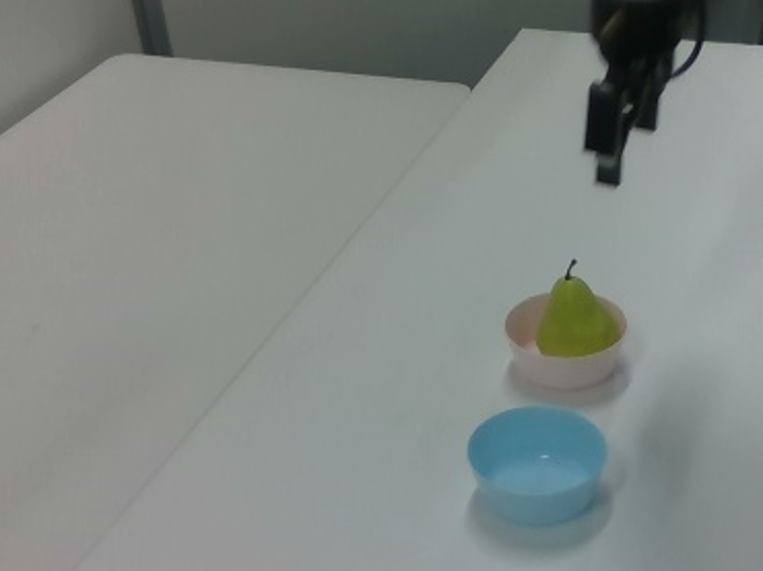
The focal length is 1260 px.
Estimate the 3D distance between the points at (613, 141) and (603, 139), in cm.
2.2
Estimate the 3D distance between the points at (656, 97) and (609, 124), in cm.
12.1
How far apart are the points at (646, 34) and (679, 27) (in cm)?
3.1
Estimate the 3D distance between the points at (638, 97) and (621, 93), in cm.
4.2
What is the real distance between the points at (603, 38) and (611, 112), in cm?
5.9
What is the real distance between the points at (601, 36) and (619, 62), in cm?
2.5
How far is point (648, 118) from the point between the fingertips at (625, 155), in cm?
4.6
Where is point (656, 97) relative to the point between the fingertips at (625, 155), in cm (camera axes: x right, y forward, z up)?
2.7, 0.1, 5.0
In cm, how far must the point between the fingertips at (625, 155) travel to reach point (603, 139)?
7.8
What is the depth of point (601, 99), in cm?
97.7
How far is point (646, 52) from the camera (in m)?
0.974
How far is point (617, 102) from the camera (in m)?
0.971
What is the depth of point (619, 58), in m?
0.982
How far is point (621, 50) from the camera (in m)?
0.977
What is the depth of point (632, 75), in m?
0.989
